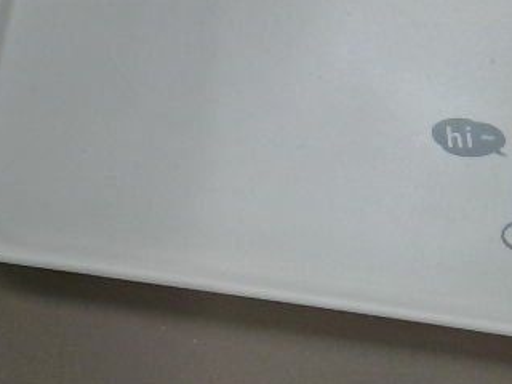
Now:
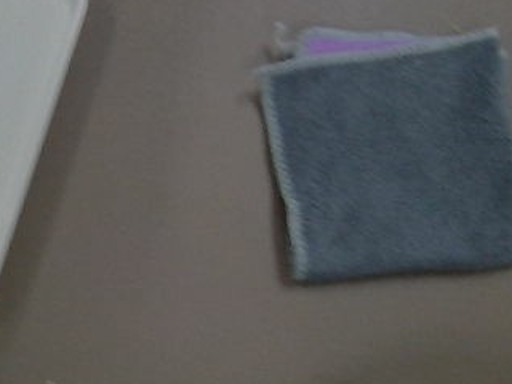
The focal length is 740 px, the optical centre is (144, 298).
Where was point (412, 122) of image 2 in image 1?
out of view
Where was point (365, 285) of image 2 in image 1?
out of view
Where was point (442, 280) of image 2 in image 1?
out of view
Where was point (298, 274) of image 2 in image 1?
out of view
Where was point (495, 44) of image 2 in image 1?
out of view
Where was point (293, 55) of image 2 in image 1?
out of view
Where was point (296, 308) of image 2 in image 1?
out of view
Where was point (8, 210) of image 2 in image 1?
out of view
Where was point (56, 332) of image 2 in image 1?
out of view
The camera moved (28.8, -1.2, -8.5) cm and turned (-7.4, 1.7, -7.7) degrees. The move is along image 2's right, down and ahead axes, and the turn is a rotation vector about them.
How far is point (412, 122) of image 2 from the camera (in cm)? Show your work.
Same point in image 1: out of view, so can't triangulate
Depth ≈ 38.0 cm
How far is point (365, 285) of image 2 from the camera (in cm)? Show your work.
Same point in image 1: out of view, so can't triangulate
Depth ≈ 37.7 cm
